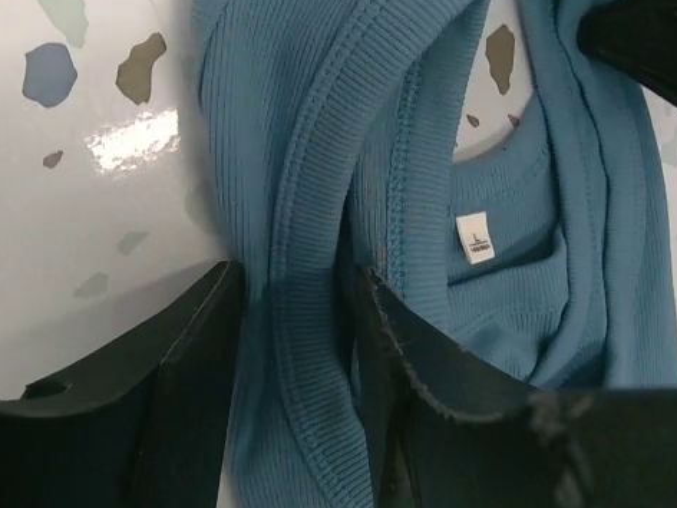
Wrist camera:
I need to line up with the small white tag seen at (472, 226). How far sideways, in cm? Just about 5.7 centimeters to the right.
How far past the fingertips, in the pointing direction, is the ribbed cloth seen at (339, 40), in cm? Approximately 3.6 centimeters.
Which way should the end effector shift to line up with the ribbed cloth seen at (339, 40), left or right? Right, no doubt.
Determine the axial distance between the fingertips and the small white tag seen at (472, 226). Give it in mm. 33 millimeters or so.
